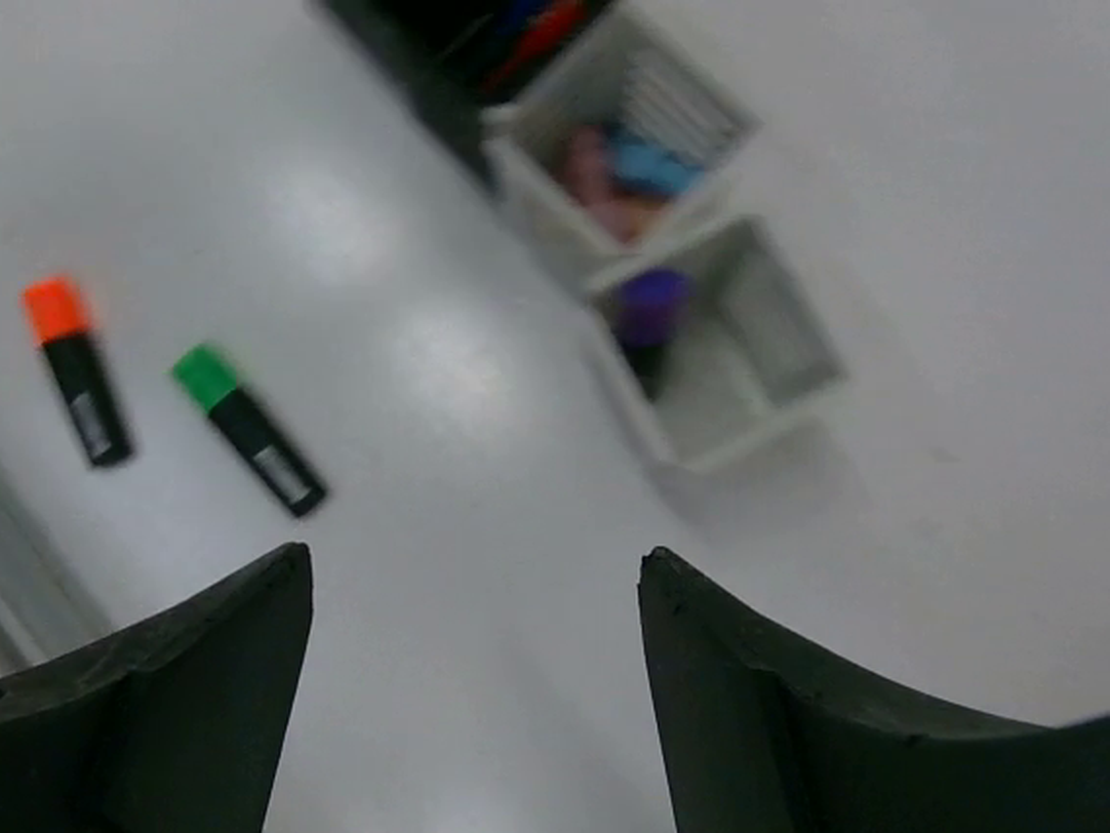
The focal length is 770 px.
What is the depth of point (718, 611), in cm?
10.7
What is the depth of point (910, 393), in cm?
39.9
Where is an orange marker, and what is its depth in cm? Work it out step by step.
Location: (53, 303)
Edge pixels: (47, 281), (108, 464)
Size in pixels = sqrt((108 - 47)**2 + (464 - 281)**2) = 193 px
Actual size ~ 10.9 cm
Depth = focal length * actual size / size in pixels = 770 * 10.9 / 193 = 43.5 cm
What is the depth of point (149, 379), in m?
0.43
